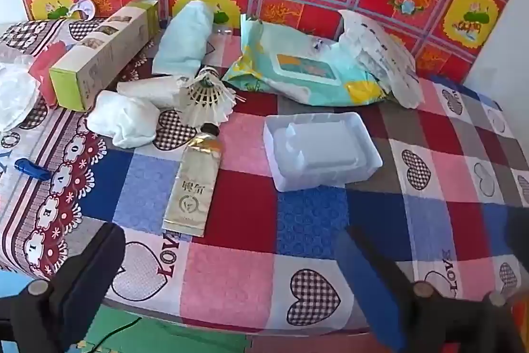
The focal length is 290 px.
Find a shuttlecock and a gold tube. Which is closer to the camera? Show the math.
Shuttlecock: pixel (207, 96), depth ≈ 32.3 cm
Gold tube: pixel (192, 189), depth ≈ 26.8 cm
Compare the depths: 26.8 < 32.3
Closer to the camera: gold tube
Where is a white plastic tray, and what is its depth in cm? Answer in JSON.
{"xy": [319, 150], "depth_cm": 27.6}
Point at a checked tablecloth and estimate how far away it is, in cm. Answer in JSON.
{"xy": [316, 227], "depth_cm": 25.9}
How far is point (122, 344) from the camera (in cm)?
74.3
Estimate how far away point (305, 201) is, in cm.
27.4
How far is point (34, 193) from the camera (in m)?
0.249
